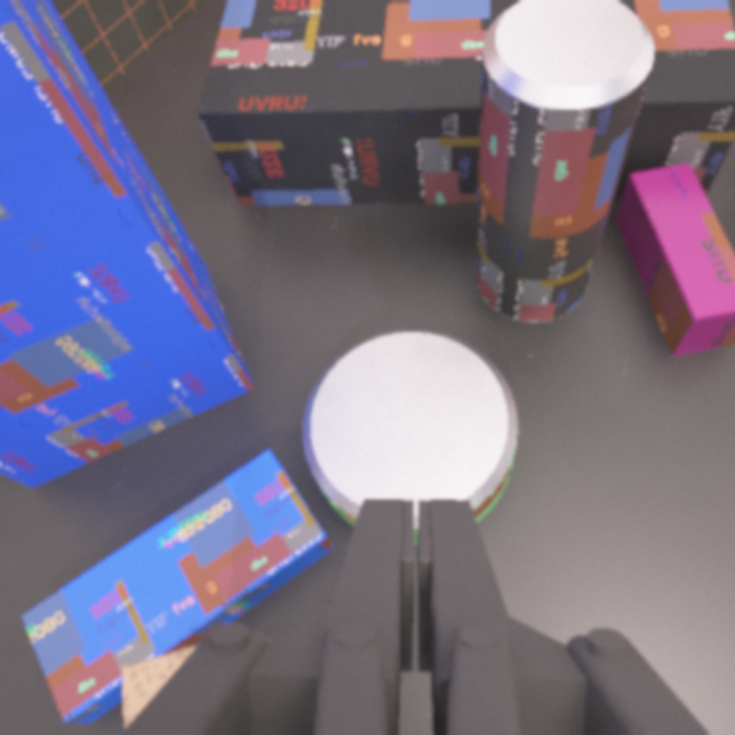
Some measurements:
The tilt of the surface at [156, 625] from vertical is 90 deg.
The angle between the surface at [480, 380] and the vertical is 89 deg.
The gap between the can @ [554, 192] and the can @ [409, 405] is 3 cm.
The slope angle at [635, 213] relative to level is 89 deg.
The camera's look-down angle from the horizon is 62 deg.
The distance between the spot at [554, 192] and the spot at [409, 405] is 10 cm.
